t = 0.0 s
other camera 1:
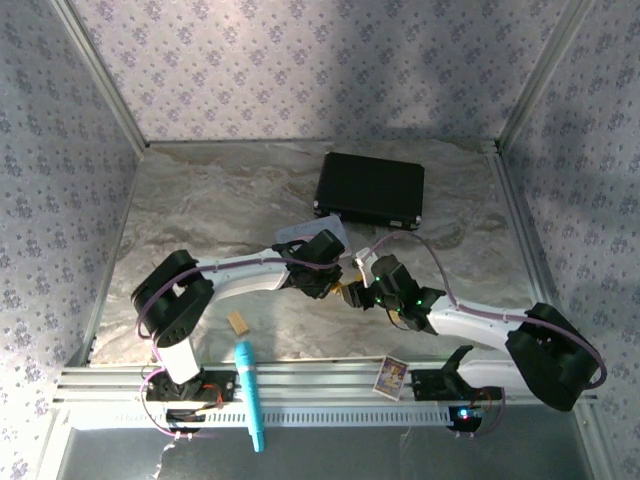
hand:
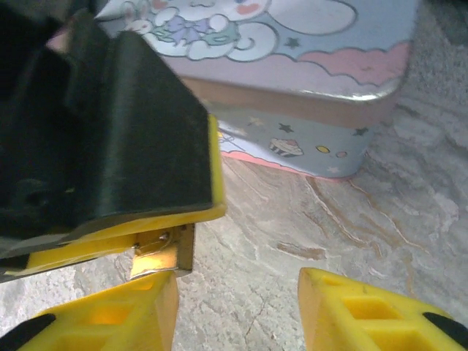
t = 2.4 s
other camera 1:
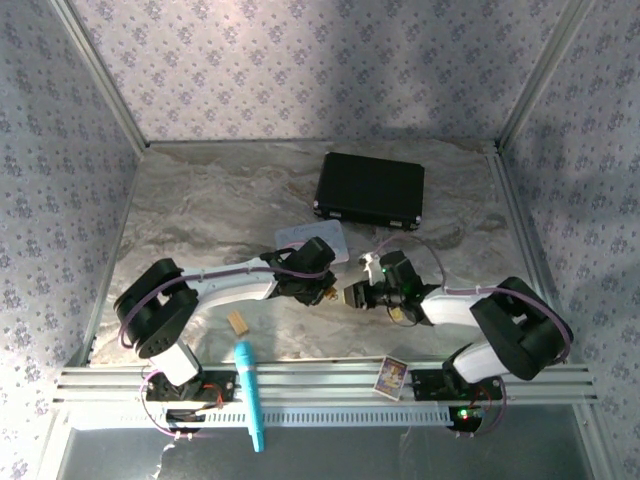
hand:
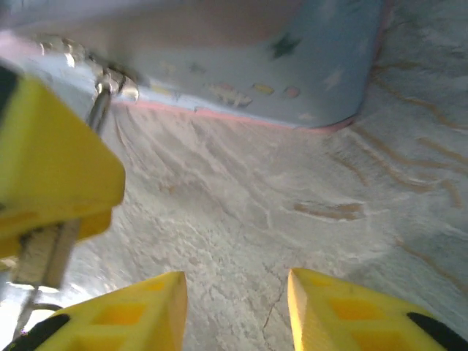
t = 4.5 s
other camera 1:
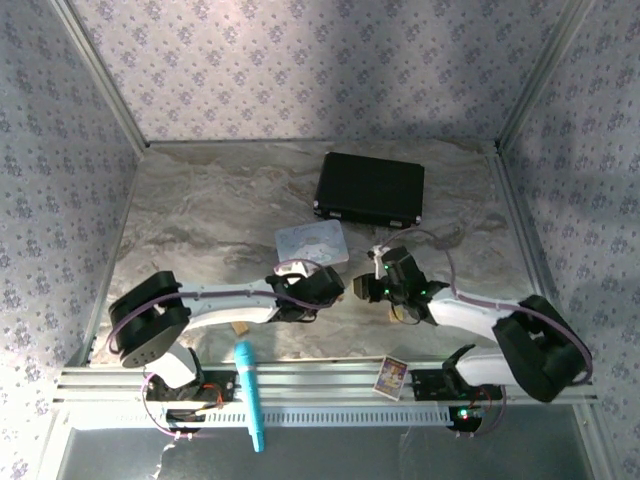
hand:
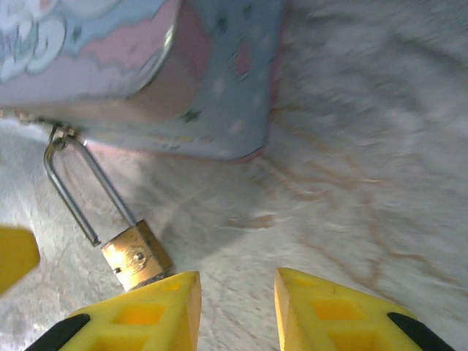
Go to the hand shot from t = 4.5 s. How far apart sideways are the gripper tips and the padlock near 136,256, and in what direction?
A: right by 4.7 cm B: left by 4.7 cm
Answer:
B
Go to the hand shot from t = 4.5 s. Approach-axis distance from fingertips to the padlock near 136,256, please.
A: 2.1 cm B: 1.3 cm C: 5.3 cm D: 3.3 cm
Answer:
D
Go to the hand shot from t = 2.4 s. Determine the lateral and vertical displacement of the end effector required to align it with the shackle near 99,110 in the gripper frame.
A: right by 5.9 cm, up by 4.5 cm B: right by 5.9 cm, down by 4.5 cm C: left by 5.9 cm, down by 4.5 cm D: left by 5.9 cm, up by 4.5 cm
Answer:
D
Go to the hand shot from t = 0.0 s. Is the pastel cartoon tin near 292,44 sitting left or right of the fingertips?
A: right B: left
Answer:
A
